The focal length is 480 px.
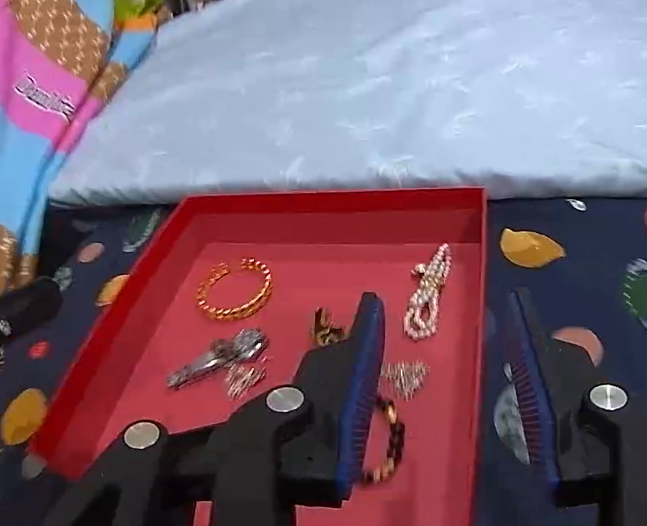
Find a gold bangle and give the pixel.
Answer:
[236,289]

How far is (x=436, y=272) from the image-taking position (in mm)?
308

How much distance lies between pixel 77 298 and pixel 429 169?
339 mm

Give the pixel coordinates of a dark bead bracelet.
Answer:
(394, 445)

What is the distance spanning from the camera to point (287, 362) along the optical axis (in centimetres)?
30.6

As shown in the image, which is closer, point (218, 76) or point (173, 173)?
point (173, 173)

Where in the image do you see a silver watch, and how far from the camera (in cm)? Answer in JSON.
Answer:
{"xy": [216, 359], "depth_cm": 31.0}

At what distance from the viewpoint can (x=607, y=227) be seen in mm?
302

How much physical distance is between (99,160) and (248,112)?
190mm

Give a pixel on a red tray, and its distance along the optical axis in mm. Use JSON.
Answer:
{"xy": [123, 305], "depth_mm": 323}

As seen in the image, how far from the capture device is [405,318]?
301 mm

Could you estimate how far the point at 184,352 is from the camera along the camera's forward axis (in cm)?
33.3

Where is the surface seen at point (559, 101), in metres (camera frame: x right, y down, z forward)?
(0.217, -0.149, 0.394)

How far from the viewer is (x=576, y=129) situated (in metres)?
0.357

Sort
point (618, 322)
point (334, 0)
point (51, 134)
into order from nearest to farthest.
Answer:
point (618, 322), point (51, 134), point (334, 0)

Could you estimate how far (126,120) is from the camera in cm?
57.3

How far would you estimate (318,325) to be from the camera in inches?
12.10

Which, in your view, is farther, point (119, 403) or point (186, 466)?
point (119, 403)

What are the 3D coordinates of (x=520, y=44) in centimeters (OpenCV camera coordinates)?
(23.1, -26.4, 50.8)

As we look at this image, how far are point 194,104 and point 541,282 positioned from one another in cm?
45.5

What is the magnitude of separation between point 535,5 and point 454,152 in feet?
1.438
